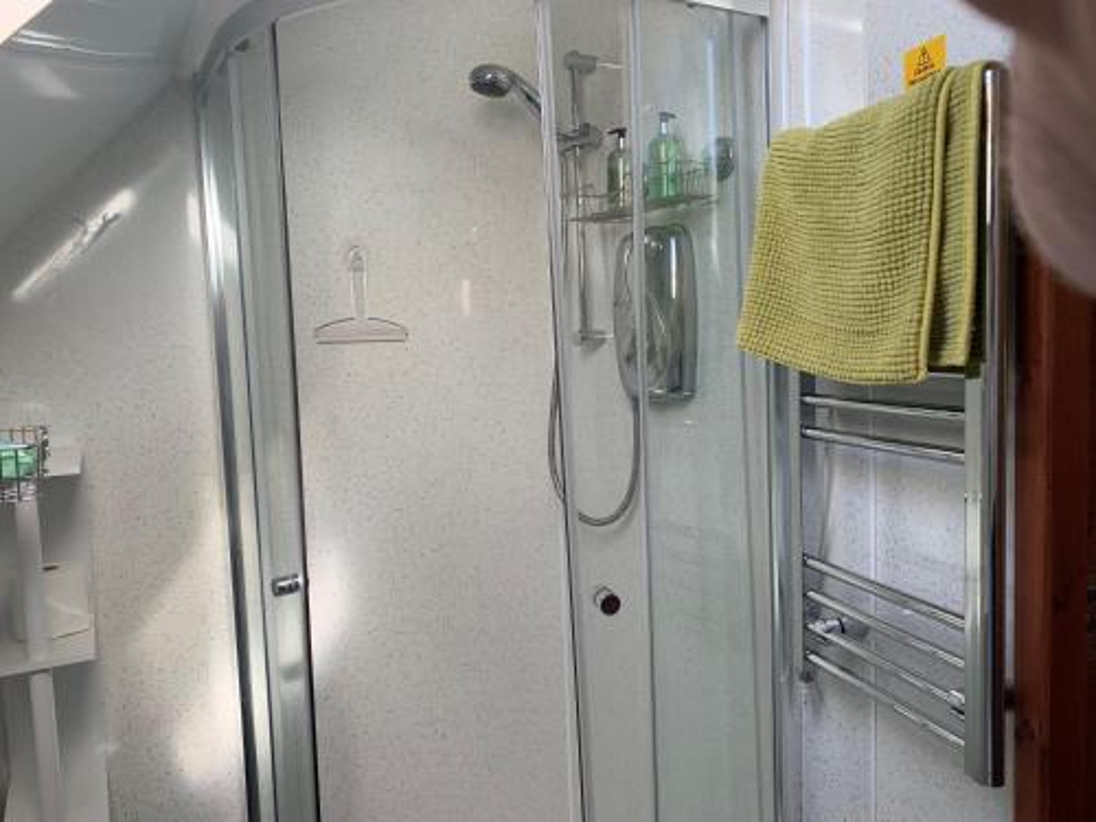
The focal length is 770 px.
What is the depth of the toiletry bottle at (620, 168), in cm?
125.8
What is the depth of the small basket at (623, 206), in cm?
127.5
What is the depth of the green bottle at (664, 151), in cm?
128.6
